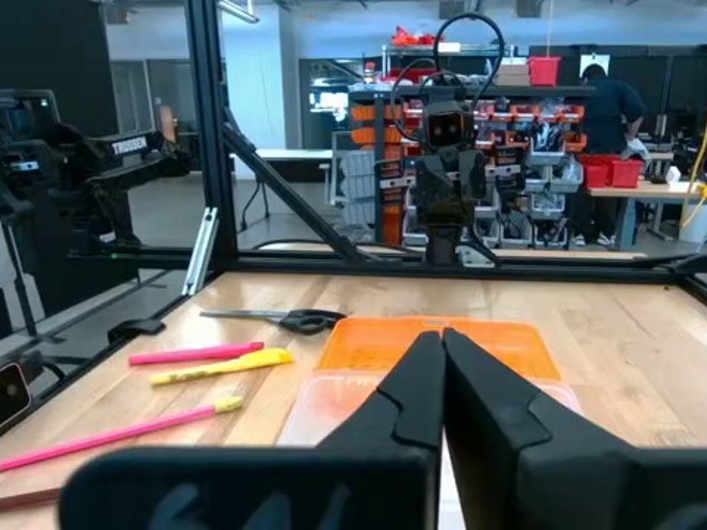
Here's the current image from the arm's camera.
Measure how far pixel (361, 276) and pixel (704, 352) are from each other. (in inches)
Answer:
18.8 inches.
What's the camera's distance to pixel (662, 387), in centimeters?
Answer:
43.1 centimeters.
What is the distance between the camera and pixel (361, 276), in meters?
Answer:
0.778 meters.
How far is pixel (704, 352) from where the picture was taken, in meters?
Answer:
0.490 meters.
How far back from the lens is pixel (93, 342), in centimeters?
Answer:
255.1 centimeters.
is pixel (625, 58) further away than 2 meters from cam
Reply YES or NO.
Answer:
YES.
